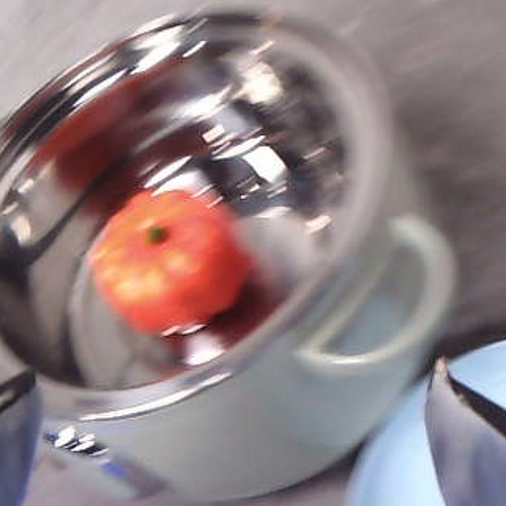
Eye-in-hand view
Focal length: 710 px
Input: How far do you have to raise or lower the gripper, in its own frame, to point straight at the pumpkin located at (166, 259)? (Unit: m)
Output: down by 0.06 m
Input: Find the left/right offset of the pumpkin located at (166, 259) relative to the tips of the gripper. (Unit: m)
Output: left by 0.03 m
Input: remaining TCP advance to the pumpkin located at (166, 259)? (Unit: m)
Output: 0.21 m
